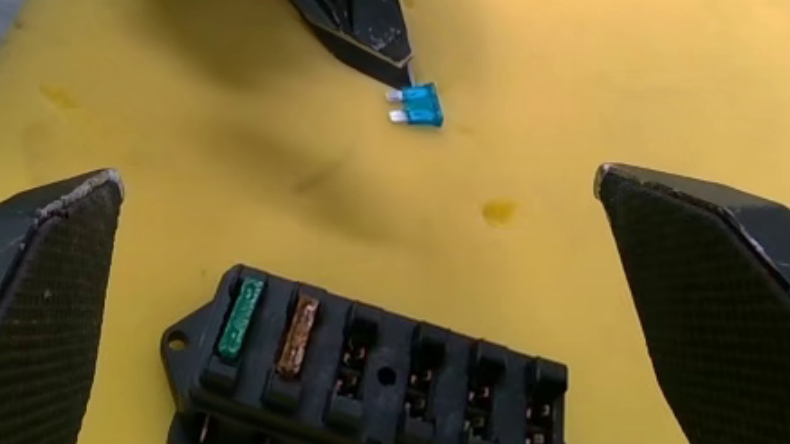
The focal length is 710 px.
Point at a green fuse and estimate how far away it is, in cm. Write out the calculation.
Pixel: (237, 325)
Endpoints: (224, 360), (253, 279)
Apparent span = √((253 − 224)² + (360 − 279)²) = 86 px
Real span ≈ 2.1 cm
Depth = focal length × real span ÷ apparent span = 710 × 2.1 ÷ 86 = 17.3 cm
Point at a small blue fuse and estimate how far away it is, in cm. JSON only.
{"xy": [417, 101], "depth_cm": 25.8}
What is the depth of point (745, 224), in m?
0.07
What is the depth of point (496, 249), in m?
0.23
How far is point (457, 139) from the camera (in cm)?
25.2
